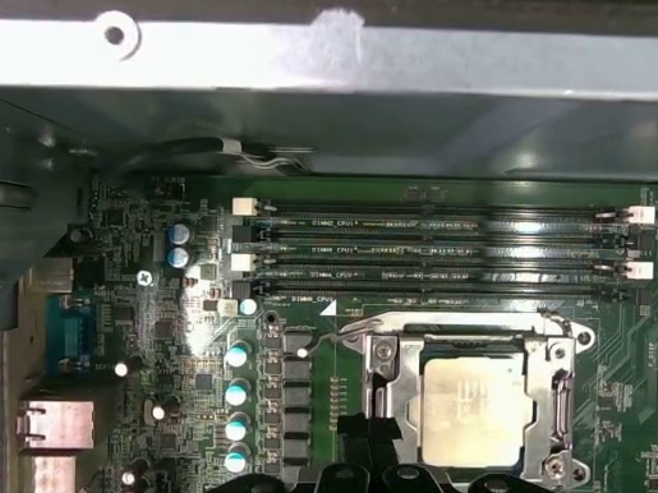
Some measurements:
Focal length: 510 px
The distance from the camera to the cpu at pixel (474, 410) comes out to 0.198 meters.
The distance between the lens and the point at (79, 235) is 0.199 meters.
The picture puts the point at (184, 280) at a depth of 0.203 meters.
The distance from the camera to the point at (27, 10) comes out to 0.052 meters.
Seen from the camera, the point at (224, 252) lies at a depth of 0.204 meters.
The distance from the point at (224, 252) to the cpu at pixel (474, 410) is 0.117 meters.
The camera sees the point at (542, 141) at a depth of 0.132 meters.
